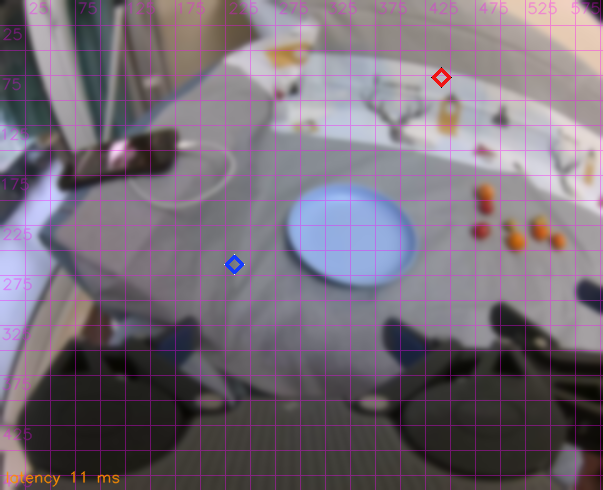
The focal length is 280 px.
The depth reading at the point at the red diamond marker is 21.4 inches.
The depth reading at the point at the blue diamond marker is 14.9 inches.
